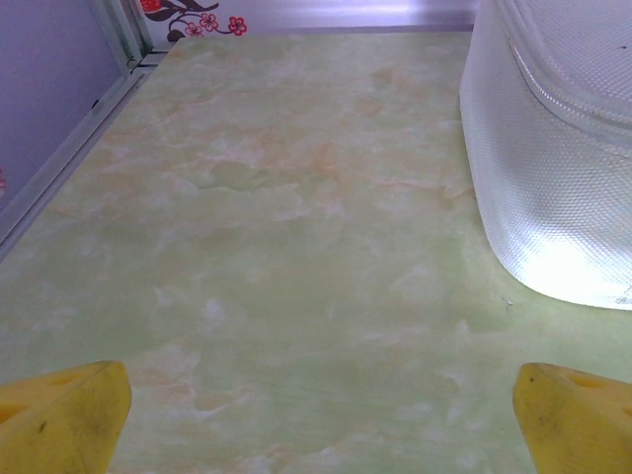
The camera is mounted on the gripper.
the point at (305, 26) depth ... 406 mm.
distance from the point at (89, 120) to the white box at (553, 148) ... 369 mm.
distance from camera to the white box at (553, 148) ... 138 mm.
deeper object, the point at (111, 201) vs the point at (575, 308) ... The point at (111, 201).
